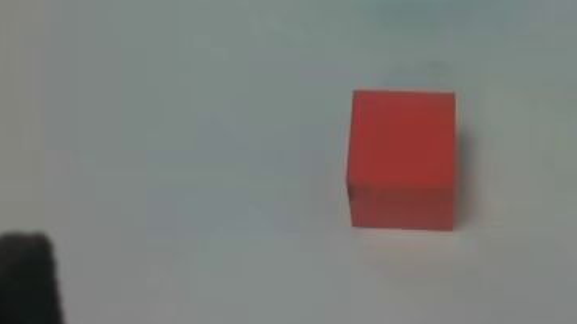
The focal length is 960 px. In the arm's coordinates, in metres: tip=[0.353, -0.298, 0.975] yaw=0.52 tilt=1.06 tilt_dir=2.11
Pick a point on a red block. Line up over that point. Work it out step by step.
Red block: at (402, 157)
Spot straight below the gripper: below the picture
Error right in the picture ~ 0.008 m
Error up in the picture ~ 0.134 m
Picture right, in the arm's axes = (cos(yaw), sin(yaw)) = (cos(0.52), sin(0.52)) = (0.868, 0.497)
Picture up, in the arm's axes = (-sin(yaw), cos(yaw)) = (-0.497, 0.868)
Move = error right * picture right + error up * picture up = 0.008 * (0.868, 0.497) + 0.134 * (-0.497, 0.868) = (-0.060, 0.120) m
Target = tip + move = (0.353, -0.298) + (-0.060, 0.120) = (0.293, -0.178) m
Length of the move = sqrt((-0.060)**2 + 0.120**2) = 0.134 m
Lined up to begin with (within 0.02 m)? 0.134 >= 0.02, so no
